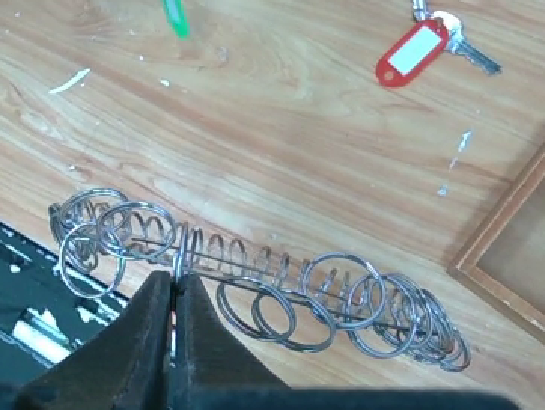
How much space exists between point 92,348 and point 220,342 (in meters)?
0.02

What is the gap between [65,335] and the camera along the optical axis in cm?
37.6

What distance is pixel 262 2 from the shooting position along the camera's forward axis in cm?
38.8

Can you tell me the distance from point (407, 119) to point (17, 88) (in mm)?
271

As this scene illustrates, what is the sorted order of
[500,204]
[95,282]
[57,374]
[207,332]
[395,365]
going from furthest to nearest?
[95,282]
[395,365]
[500,204]
[207,332]
[57,374]

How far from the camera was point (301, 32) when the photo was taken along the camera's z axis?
38.1 centimetres

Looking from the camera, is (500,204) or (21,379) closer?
(500,204)

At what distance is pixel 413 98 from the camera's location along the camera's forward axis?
0.36 m

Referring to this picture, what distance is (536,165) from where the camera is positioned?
0.30 m

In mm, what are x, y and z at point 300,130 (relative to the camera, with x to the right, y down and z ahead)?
(17, -46, 372)

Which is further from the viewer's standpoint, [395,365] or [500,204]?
[395,365]

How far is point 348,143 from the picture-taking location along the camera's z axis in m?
0.37

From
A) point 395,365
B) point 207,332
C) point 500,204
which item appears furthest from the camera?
point 395,365

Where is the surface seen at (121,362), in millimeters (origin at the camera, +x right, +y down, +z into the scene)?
(-23, 24, 87)

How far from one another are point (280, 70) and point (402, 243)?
0.434 ft

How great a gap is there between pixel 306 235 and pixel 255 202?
3.8 cm

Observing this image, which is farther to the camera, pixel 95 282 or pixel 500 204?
pixel 95 282

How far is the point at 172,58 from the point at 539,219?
24.4 centimetres

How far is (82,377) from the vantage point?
7.9cm

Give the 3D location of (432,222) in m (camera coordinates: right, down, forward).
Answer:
(0.092, 0.010, 0.353)

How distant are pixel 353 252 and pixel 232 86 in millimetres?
131

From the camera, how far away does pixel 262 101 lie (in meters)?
0.38

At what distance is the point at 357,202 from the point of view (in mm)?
361
